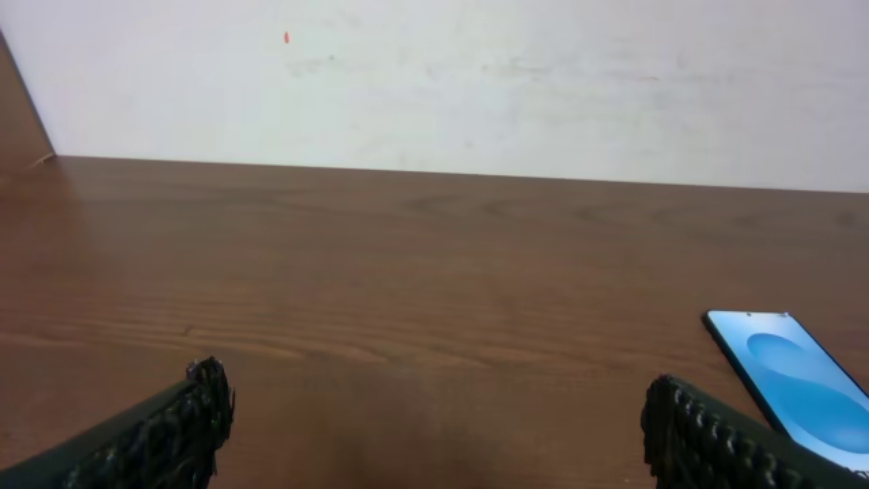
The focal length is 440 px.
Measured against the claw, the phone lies right.
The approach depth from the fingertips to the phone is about 151 millimeters.
